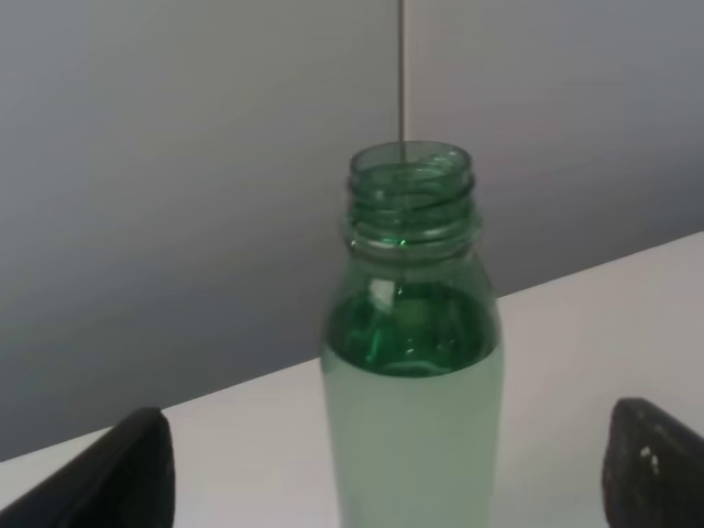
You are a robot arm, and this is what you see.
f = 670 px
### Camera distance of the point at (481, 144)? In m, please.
0.548 m

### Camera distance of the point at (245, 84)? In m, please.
0.446 m

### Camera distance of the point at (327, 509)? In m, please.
0.332 m

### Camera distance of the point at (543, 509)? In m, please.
0.329 m

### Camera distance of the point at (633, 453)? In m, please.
0.097 m

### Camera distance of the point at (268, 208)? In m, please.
0.499 m

